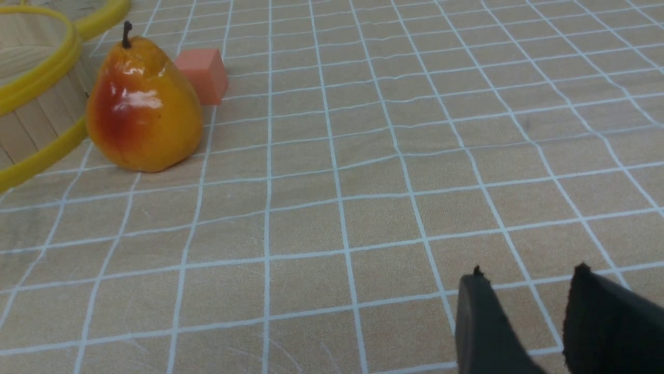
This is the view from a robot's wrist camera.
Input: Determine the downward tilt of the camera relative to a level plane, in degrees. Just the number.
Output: 40
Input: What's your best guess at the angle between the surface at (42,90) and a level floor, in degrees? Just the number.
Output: 79
